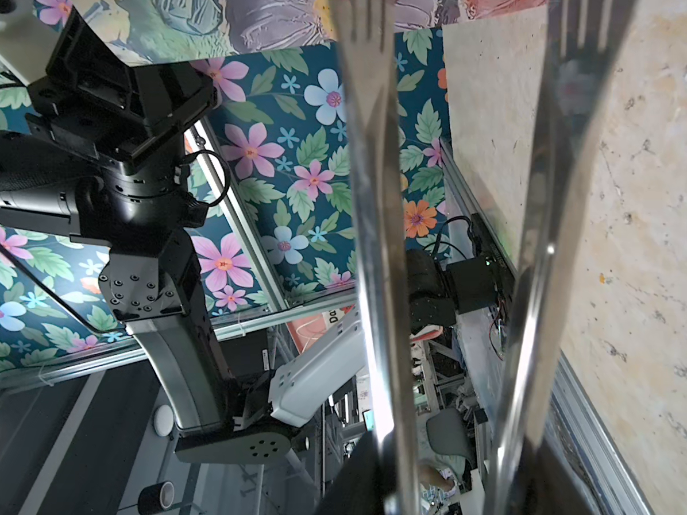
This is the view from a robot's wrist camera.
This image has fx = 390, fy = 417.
Operator: How far back from the spot at (379, 491) is the spot at (83, 218) along the optical axis? Tell me briefly.
Robot: Roughly 29.8 cm farther from the camera.
Operator: So is the spot at (419, 74) further from the camera than 30 cm, would you say? Write 1 for yes and 0 for no.
Robot: 1
Operator: Could you estimate how far the spot at (68, 243) is from the camera? Tell me briefly.
Robot: Around 80.2 cm.
